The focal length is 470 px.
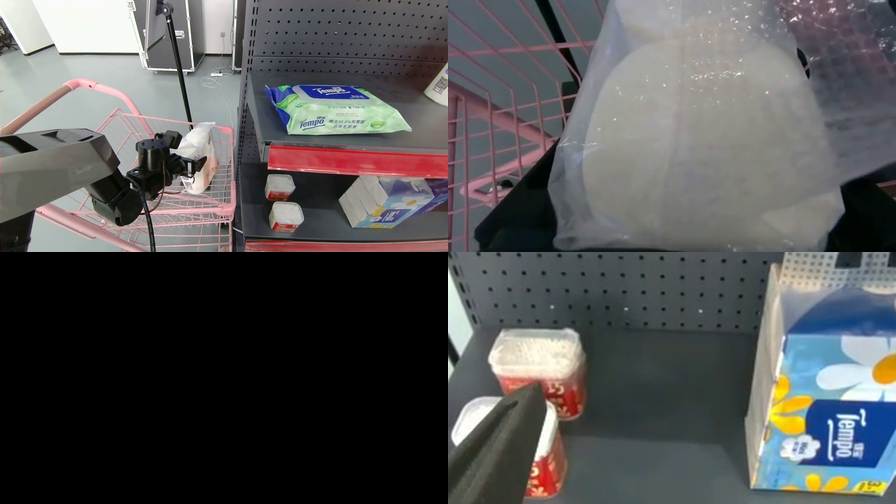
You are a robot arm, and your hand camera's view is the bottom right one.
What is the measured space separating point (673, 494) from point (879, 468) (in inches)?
7.86

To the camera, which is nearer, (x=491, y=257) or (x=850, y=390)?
(x=850, y=390)

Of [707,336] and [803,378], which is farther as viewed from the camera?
[707,336]

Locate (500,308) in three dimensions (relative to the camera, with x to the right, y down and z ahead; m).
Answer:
(-0.234, -0.094, 0.656)

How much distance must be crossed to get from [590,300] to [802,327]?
0.36 m

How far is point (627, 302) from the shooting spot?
62.9cm

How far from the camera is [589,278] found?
0.61m

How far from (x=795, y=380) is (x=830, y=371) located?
0.088 feet

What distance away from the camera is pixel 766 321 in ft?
1.33

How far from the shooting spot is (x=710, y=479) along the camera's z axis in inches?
18.95

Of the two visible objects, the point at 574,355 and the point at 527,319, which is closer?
the point at 574,355

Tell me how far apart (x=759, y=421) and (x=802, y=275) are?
5.45 inches

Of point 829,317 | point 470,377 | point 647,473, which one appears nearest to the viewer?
point 829,317

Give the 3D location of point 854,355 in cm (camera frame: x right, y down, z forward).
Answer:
(13.2, -1.6, 34.1)

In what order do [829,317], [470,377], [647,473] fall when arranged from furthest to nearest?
1. [470,377]
2. [647,473]
3. [829,317]

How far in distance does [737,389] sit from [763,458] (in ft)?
0.52

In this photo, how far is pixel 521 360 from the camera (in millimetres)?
494

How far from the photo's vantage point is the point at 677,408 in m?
0.55

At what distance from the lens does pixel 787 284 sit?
36.4 cm

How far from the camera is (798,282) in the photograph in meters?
0.36

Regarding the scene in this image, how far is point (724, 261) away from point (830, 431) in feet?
0.89

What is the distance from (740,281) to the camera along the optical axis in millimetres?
599

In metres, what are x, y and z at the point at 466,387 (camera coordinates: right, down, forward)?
(-0.250, 0.012, 0.580)
